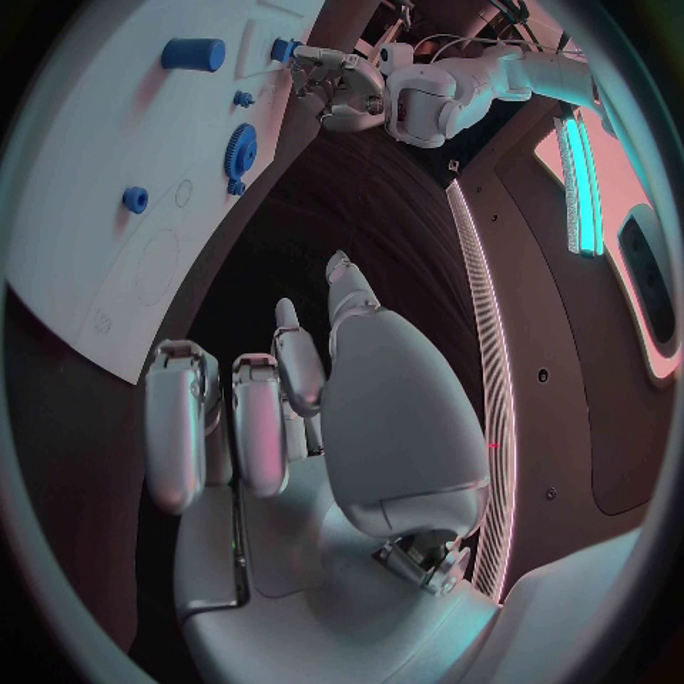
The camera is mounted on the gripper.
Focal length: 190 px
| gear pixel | (240, 150) |
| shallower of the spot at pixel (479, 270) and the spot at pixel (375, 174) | the spot at pixel (375, 174) |
